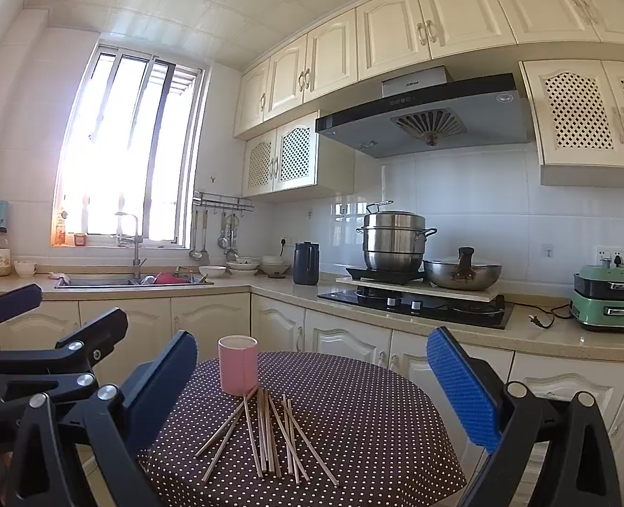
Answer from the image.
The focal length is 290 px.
(1) I'm trying to tell which is farther from the camera, point x=473, y=231 or point x=528, y=296.
Solution: Point x=473, y=231.
(2) From the camera, how far is point x=378, y=474?
Solution: 29.7 cm.
(3) Which has the larger distance to the camera, point x=104, y=396 or point x=144, y=121?
Solution: Point x=144, y=121.
(4) From this vantage point, how far off is point x=519, y=194?
Solution: 100.2 cm.
(5) Under 100 cm from the camera, point x=174, y=413? Reply YES or NO.
Solution: YES.
(6) If I drew a straight line from point x=144, y=121 to point x=174, y=413, how long would it be?
Solution: 180.0 cm.
